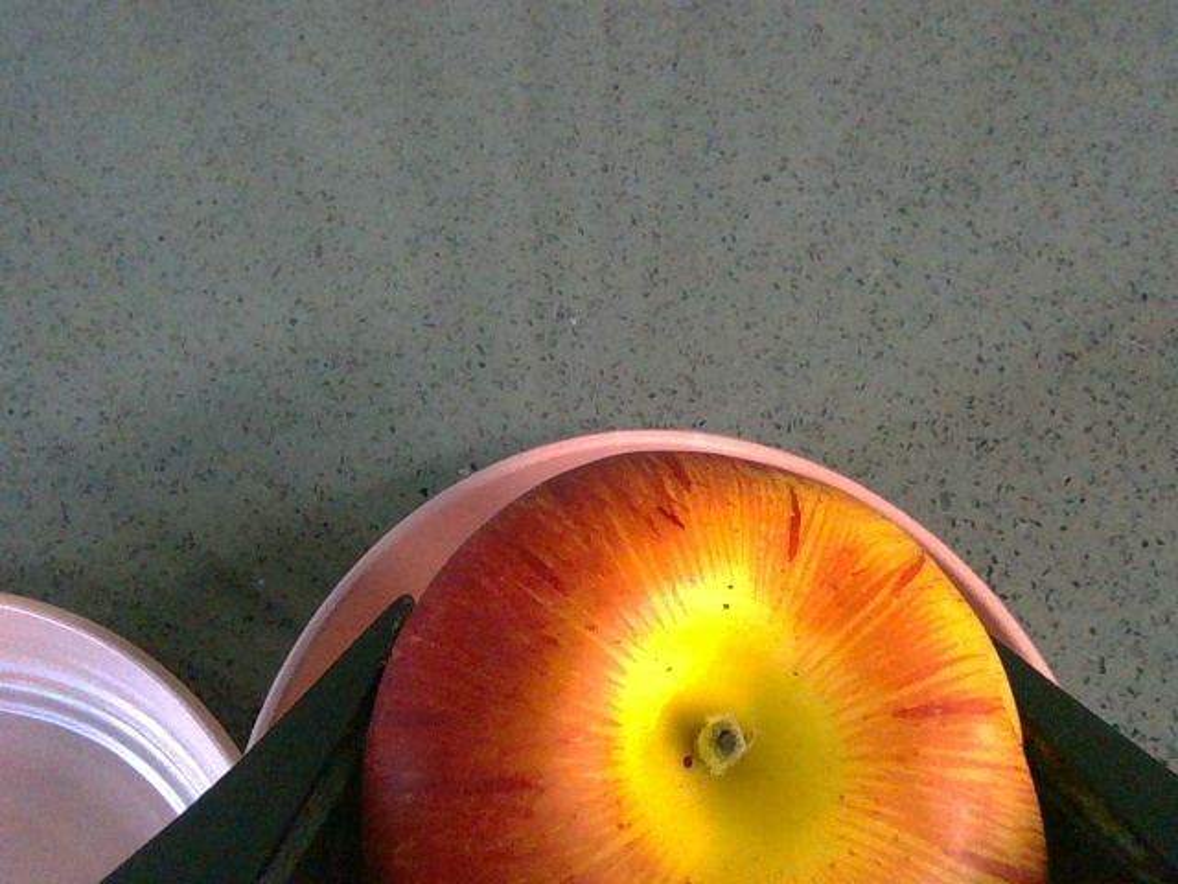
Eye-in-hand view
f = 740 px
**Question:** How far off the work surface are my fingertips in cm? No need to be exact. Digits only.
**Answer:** 8

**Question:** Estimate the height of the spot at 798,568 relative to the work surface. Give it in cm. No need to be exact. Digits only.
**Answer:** 11

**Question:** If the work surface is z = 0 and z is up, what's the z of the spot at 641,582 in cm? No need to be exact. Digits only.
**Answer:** 11

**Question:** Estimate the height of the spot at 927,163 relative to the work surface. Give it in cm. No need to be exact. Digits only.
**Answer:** 0

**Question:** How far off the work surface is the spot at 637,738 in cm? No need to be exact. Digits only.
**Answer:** 11

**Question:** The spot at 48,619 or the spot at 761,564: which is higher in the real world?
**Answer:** spot at 761,564

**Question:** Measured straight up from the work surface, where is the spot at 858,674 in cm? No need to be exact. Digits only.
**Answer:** 11

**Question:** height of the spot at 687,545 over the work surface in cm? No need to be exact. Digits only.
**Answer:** 11

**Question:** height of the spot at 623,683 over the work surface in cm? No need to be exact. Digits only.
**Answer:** 11

